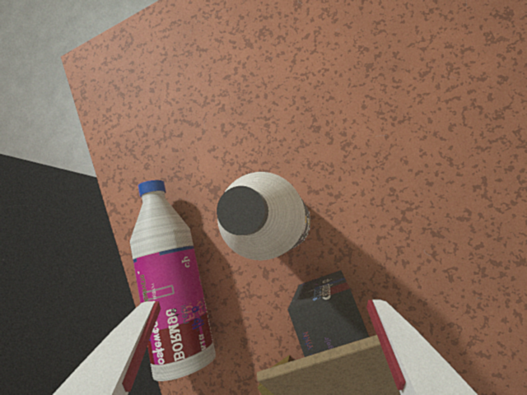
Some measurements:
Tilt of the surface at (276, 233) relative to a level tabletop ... 59 deg
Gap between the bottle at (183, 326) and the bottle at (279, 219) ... 0.069 m
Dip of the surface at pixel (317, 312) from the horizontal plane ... 0 deg
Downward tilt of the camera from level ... 77 deg
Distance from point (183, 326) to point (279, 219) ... 0.177 m
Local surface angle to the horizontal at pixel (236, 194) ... 0 deg
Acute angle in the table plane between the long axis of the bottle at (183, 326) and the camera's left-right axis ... 76 deg
